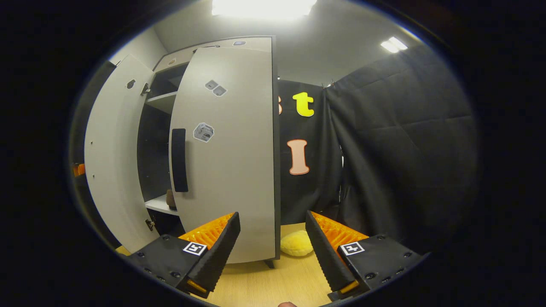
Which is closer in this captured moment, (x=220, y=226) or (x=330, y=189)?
(x=220, y=226)

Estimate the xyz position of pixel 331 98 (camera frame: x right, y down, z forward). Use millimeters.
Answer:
(533, -616, 1079)

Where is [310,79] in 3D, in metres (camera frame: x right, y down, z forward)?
(0.379, -0.916, 1.169)

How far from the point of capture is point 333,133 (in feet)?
3.48

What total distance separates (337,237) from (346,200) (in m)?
1.04

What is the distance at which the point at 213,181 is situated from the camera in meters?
0.29

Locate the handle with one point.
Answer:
(178, 160)

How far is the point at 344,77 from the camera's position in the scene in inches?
34.36

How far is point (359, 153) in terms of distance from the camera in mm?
811

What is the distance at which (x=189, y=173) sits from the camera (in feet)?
0.88

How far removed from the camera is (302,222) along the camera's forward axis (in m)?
1.04

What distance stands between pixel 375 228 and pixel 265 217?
0.79 meters

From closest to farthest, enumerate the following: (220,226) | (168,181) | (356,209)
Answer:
(220,226) < (168,181) < (356,209)

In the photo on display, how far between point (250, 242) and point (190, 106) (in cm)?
44.4

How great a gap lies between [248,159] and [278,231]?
0.25m

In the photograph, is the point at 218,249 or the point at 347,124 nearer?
the point at 218,249

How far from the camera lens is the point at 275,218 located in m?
0.33

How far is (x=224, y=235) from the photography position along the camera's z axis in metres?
0.09
